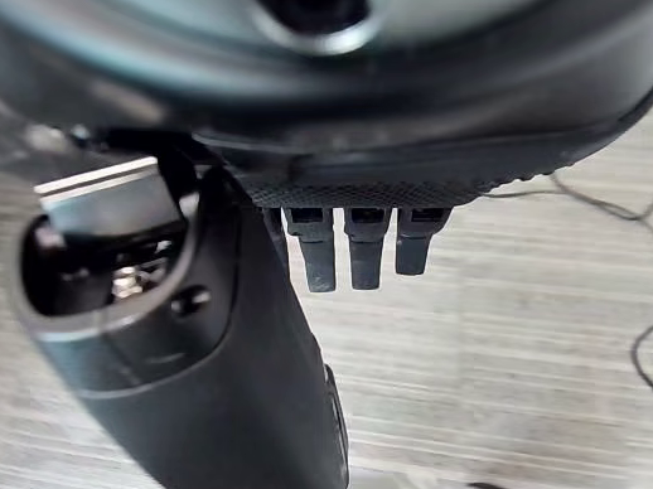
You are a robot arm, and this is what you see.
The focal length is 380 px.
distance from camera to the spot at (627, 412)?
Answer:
Depth: 20.7 inches.
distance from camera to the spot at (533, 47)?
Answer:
Depth: 1.9 inches.
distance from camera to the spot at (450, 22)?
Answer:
Depth: 1.9 inches.
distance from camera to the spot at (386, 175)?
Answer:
Depth: 2.7 inches.
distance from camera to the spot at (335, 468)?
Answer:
Depth: 3.6 inches.
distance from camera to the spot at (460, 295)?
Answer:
Depth: 24.4 inches.
